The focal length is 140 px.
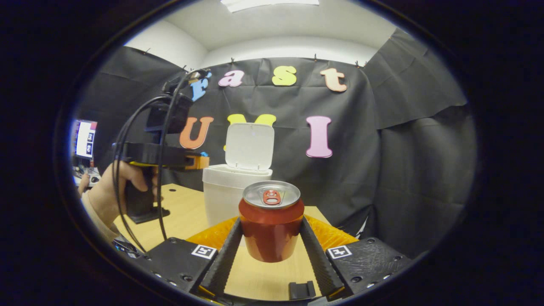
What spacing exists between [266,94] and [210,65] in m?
0.918

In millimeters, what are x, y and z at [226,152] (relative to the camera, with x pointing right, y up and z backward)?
(-192, 23, -528)

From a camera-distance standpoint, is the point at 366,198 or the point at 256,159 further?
the point at 366,198

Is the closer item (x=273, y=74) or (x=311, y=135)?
(x=311, y=135)

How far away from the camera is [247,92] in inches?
35.95

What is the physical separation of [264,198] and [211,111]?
3.427ft

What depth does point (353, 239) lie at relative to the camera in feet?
0.236

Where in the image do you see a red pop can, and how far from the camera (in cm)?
(271, 233), 9.9 cm

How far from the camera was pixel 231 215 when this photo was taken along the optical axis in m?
0.346

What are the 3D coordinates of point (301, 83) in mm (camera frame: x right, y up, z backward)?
(212, 636, -859)

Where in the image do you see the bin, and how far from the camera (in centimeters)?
(221,195), 34.4 centimeters

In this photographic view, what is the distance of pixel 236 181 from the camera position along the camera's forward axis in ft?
1.117

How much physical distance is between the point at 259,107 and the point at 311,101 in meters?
0.370

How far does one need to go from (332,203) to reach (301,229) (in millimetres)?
788

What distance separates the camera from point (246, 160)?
528 millimetres

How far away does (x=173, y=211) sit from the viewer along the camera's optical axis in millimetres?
480

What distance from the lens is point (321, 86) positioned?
818 millimetres

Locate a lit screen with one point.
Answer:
(85,138)

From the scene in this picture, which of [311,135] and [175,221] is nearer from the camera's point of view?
[175,221]

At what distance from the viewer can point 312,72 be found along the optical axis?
0.843 m
